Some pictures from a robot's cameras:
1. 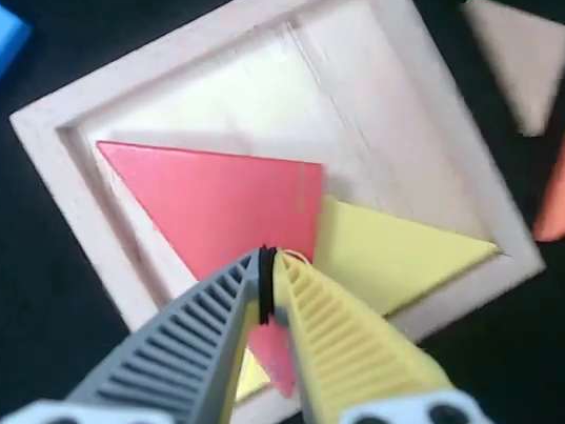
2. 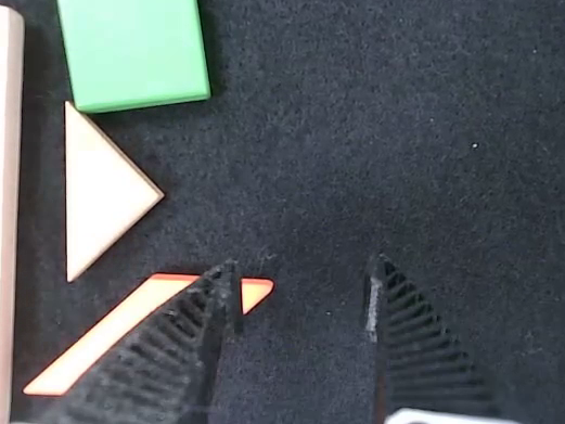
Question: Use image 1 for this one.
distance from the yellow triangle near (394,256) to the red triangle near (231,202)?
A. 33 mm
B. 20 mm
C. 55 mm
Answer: C. 55 mm

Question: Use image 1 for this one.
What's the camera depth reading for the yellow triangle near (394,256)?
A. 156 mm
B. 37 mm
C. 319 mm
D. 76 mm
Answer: A. 156 mm

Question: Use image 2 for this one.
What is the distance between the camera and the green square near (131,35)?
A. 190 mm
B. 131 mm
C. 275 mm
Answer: B. 131 mm

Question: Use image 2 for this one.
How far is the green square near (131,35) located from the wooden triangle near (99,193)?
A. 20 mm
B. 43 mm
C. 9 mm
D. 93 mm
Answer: B. 43 mm

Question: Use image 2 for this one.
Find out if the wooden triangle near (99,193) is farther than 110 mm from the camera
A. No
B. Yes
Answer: B. Yes

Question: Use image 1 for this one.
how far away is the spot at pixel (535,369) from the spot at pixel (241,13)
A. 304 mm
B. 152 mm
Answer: B. 152 mm

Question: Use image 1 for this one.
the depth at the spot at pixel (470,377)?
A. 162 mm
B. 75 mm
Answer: A. 162 mm

